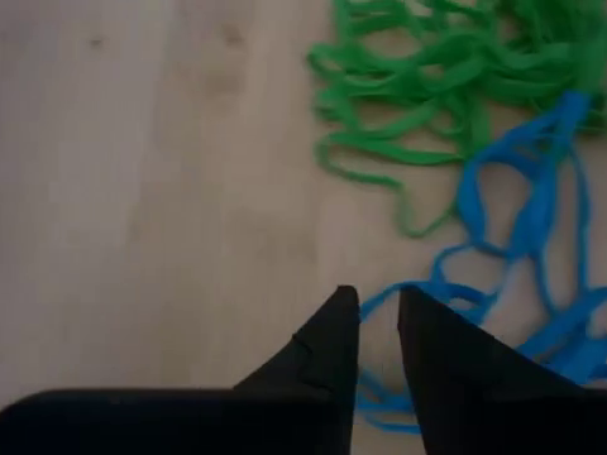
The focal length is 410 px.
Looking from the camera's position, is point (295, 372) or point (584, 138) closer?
point (295, 372)

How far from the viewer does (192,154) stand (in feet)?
0.63

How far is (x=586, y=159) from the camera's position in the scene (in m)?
0.16

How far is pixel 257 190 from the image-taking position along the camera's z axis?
7.16 inches

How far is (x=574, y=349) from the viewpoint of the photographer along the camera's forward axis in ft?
0.46

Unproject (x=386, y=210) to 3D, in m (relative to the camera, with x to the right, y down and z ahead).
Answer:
(0.035, -0.007, 0.169)

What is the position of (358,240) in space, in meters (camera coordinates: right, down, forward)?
(0.023, 0.006, 0.169)

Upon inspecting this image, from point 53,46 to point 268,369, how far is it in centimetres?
22.7

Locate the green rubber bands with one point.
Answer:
[469,70]

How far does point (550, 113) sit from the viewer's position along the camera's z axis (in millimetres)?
157

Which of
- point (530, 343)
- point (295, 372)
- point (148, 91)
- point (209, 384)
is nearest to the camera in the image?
point (295, 372)

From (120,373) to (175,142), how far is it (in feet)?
0.34

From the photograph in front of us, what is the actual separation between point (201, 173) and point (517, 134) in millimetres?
136

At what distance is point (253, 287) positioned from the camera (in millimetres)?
172

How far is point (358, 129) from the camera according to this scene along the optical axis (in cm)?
17.4

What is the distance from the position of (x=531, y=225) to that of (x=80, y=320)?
191 millimetres

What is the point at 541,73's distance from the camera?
0.16 metres

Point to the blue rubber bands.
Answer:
(533, 253)

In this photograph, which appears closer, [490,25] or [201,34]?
[490,25]
